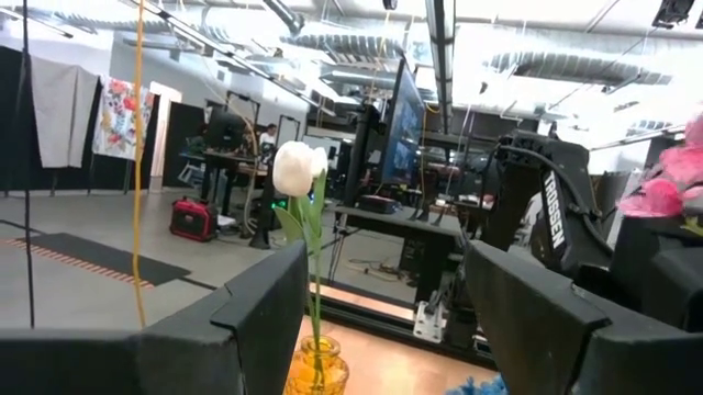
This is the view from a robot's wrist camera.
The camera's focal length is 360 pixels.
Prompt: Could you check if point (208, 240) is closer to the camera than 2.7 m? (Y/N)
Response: N.

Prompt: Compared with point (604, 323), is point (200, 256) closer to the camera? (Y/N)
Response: N.

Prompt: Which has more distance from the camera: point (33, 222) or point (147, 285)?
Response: Point (33, 222) is more distant.

